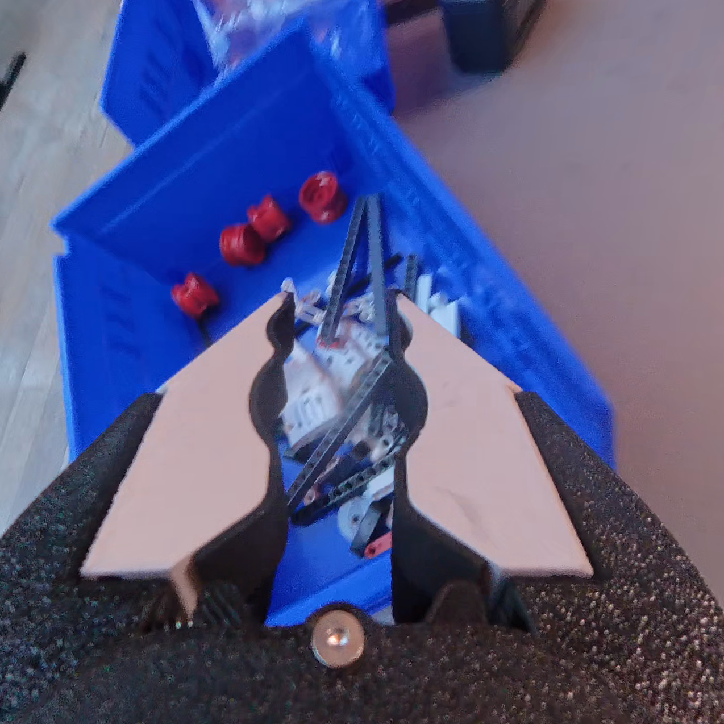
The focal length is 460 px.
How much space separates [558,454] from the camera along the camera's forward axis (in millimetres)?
83

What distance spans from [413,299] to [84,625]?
0.246m

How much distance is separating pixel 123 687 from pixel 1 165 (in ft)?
9.728

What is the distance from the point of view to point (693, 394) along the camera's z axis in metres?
0.223

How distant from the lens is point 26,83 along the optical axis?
2430mm

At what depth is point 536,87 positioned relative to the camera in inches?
12.27

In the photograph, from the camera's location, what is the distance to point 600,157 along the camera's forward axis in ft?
0.913

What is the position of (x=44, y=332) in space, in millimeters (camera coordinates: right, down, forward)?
(-1138, -110, 1597)

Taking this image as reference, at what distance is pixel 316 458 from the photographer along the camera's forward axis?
0.250 metres

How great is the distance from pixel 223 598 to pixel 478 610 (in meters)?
0.033

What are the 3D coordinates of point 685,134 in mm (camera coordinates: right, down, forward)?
(184, -131, 263)

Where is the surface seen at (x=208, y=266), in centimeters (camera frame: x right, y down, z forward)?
(-12.9, -8.1, 37.6)

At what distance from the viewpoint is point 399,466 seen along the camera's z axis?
8.1 cm

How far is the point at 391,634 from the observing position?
2.12 inches

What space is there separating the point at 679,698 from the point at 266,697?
0.045m

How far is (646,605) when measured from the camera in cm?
6.1

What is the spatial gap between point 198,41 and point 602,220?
1.418ft
